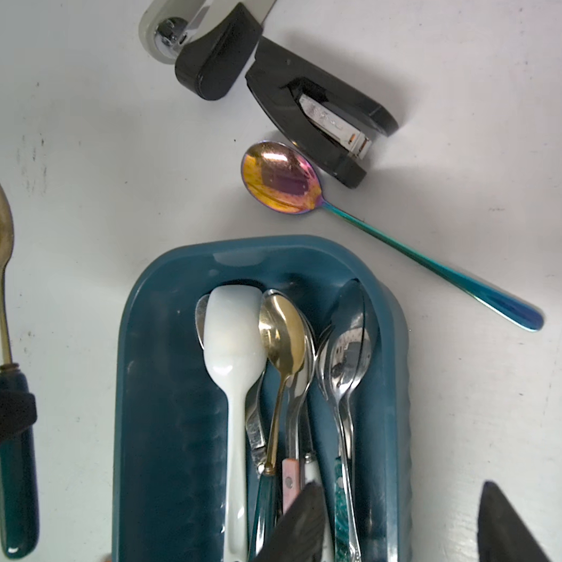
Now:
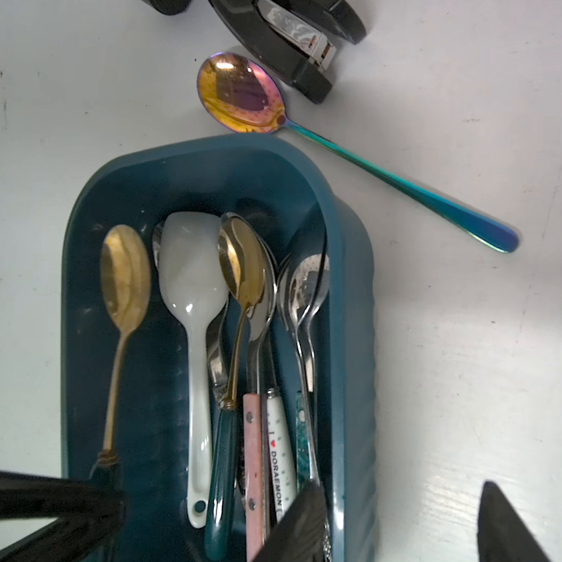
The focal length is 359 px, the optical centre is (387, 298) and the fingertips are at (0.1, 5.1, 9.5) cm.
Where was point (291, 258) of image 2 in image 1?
[330, 331]
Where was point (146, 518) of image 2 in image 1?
out of view
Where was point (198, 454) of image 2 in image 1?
[234, 518]
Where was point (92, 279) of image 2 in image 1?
[143, 352]
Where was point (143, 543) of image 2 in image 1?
out of view
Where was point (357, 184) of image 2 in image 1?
[390, 262]
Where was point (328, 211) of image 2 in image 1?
[365, 289]
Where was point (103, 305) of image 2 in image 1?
[153, 375]
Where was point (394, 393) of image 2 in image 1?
[428, 459]
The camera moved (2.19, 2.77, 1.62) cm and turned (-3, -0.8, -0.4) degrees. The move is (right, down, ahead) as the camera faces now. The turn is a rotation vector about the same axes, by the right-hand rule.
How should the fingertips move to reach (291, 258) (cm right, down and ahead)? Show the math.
Match in image 1: (330, 331)
Lens distortion: small, but non-square pixels can throw off triangulation
Depth by eye ≈ 20.2 cm
Right of the camera ≈ -5.4 cm
Down from the camera ≈ -2.1 cm
Offset = (right, down, depth) - fingertips = (-5.4, -2.1, 20.2) - (0.1, 5.1, 9.5) = (-5.5, -7.2, 10.7) cm
Is that point where the fingertips would close? no
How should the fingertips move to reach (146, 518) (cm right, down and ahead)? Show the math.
Match in image 1: out of view, so can't triangulate
Depth by eye ≈ 22.5 cm
Right of the camera ≈ -15.2 cm
Down from the camera ≈ 12.9 cm
Offset = (right, down, depth) - fingertips = (-15.2, 12.9, 22.5) - (0.1, 5.1, 9.5) = (-15.3, 7.8, 13.0) cm
Is that point where the fingertips would close? no
